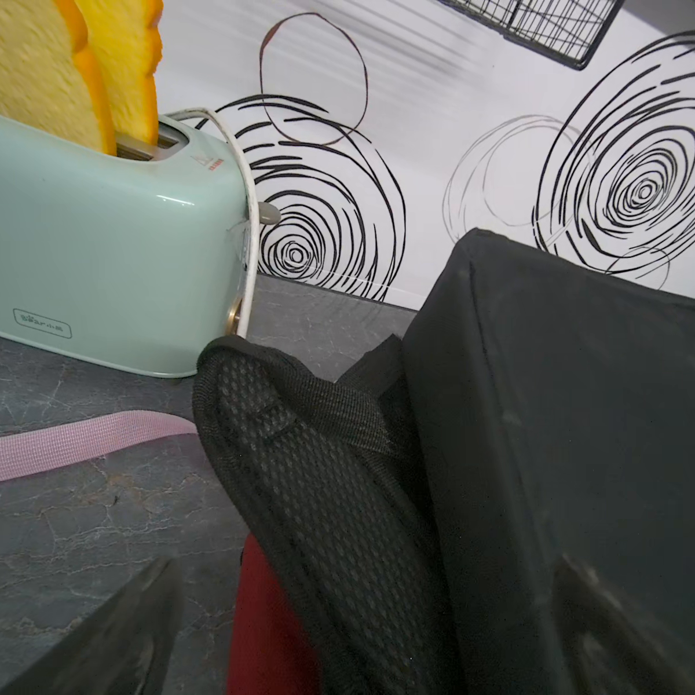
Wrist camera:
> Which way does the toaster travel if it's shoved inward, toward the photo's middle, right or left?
Right
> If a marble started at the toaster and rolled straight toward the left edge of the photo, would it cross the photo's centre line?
No
